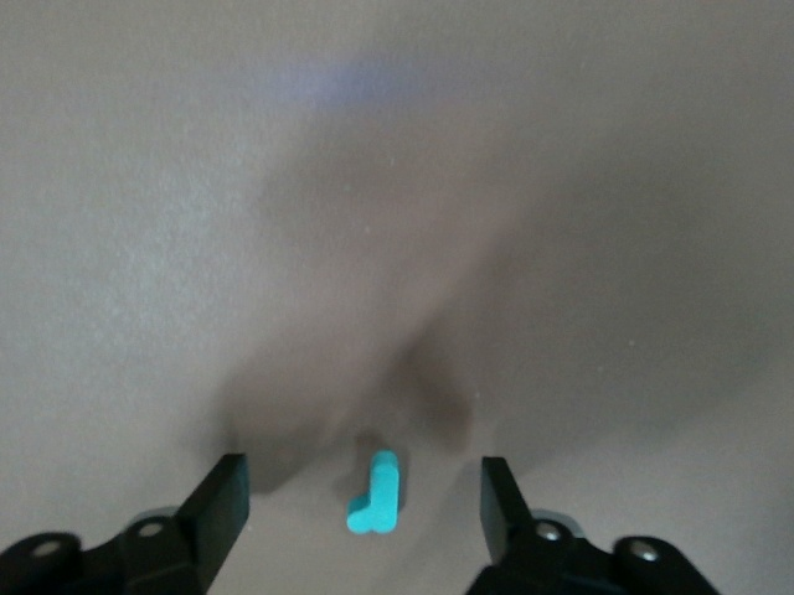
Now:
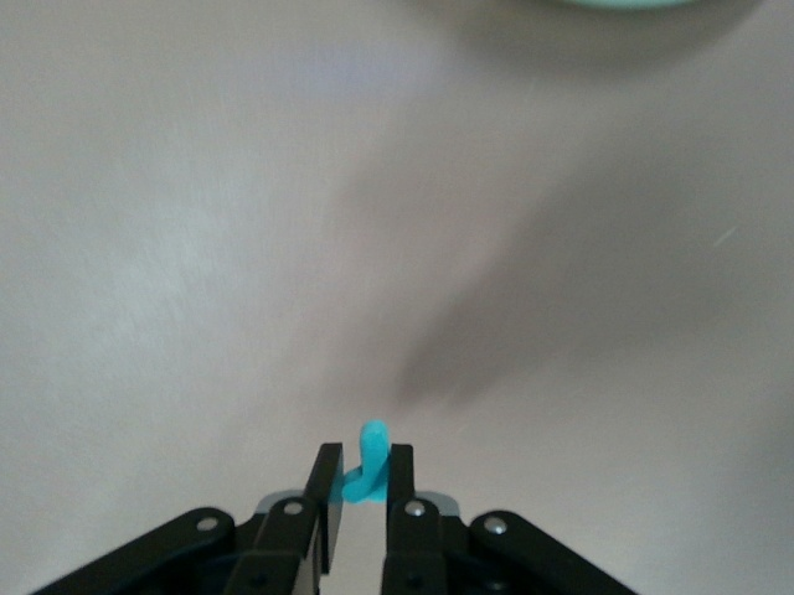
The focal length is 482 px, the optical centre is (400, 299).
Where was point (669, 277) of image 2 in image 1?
[759, 181]
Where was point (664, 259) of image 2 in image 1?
[753, 156]
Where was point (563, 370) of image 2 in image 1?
[616, 311]
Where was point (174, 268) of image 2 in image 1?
[69, 164]
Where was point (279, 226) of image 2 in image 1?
[221, 102]
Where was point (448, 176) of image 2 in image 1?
[461, 31]
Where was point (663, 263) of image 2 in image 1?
[752, 161]
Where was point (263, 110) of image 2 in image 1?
out of view
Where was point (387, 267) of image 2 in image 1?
[376, 163]
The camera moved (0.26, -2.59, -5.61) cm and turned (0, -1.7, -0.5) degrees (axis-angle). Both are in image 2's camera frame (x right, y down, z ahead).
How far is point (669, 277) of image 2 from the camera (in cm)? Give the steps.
Same point in image 1: (759, 181)
Lens distortion: small
With the camera's turn undone = (759, 181) rotated by (0, 1.7, 0.5) degrees = (783, 182)
Parallax in x = 783 - 669 = 114 px
Pixels from centre = 783 - 400 = 383 px
Depth = (focal length · move right - pixels from centre · move ahead) / parallax = (482 · 0.26 - 383 · (-5.61)) / 114 = (125.32 - (-2148.63)) / 114 = 2273.95 / 114 = 19.9 cm
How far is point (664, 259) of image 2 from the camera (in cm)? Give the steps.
Same point in image 1: (753, 156)
Lens distortion: small
With the camera's turn undone = (753, 156) rotated by (0, 1.7, 0.5) degrees = (777, 156)
Parallax in x = 777 - 664 = 113 px
Pixels from centre = 777 - 400 = 377 px
Depth = (focal length · move right - pixels from centre · move ahead) / parallax = (482 · 0.26 - 377 · (-5.61)) / 113 = (125.32 - (-2114.97)) / 113 = 2240.29 / 113 = 19.8 cm
